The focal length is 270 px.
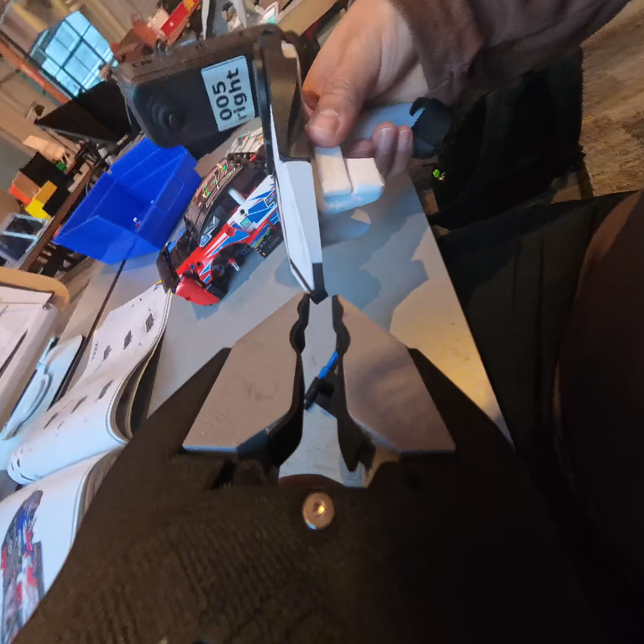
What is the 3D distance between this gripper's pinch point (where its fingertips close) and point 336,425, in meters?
0.09

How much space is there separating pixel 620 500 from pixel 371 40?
277 mm

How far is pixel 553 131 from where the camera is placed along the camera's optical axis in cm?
65.0

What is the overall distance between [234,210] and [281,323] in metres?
0.23

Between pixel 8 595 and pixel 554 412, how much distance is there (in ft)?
1.55

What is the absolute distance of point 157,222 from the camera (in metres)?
0.48

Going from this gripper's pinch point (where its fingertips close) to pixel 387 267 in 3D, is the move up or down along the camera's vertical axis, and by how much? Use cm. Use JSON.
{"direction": "up", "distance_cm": 2.8}

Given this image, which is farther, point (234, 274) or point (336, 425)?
point (234, 274)

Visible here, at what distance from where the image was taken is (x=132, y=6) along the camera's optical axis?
14.966ft

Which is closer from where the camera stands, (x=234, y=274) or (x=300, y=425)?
(x=300, y=425)

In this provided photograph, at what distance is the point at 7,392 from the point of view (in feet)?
1.19

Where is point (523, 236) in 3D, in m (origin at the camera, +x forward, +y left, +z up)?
(0.259, -0.193, 0.082)

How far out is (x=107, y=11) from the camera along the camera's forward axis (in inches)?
179.24

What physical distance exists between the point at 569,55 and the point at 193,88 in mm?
796

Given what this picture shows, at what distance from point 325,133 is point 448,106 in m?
0.11

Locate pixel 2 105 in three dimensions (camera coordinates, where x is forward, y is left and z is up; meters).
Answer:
(4.586, 5.429, 3.681)

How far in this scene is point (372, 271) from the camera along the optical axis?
21.7 cm

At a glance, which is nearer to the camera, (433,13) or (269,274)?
(433,13)

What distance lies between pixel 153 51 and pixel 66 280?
2822mm

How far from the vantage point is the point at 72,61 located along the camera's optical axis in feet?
15.23

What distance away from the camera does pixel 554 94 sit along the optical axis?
58.4 centimetres

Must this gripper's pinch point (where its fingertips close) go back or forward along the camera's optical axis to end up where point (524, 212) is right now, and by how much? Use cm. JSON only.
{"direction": "forward", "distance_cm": 13.1}

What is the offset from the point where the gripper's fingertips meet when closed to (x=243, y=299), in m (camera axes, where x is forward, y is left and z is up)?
(0.142, 0.085, 0.010)

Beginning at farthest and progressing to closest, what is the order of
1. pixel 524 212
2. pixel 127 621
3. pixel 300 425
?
pixel 524 212
pixel 300 425
pixel 127 621

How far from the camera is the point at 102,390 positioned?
302mm

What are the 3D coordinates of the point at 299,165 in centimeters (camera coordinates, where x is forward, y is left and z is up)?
(13.1, 1.1, 7.6)

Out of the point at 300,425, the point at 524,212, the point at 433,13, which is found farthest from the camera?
the point at 524,212
